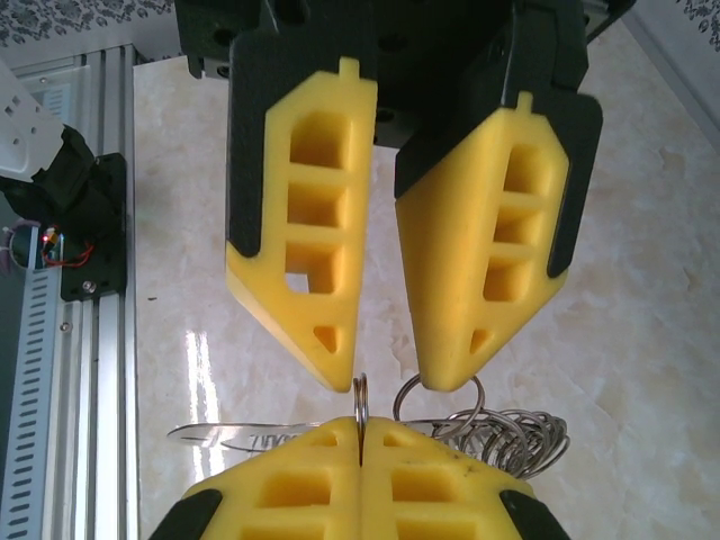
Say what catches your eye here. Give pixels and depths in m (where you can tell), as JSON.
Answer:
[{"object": "keys", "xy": [258, 433], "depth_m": 0.418}, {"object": "small ring", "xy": [361, 395]}]

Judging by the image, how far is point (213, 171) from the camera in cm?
56.0

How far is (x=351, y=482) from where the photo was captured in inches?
2.59

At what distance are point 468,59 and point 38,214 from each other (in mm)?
477

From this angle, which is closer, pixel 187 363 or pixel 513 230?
pixel 513 230

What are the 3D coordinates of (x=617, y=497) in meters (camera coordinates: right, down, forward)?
(0.227, 0.197, 0.386)

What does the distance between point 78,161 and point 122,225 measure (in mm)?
105

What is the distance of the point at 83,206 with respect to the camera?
0.468m

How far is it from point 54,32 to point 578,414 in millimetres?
832

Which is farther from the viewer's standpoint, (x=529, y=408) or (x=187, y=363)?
(x=187, y=363)

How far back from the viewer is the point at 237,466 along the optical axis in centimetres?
7.1

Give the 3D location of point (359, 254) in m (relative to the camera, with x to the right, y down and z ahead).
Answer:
(0.000, -0.004, 0.088)

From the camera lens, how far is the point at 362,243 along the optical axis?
8.7 centimetres

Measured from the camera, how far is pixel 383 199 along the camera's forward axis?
52.7 cm

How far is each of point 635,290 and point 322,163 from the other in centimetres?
47.5

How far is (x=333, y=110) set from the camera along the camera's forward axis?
8.1cm

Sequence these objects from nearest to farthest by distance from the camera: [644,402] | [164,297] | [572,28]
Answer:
1. [572,28]
2. [644,402]
3. [164,297]

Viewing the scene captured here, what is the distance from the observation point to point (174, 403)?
44.3 centimetres
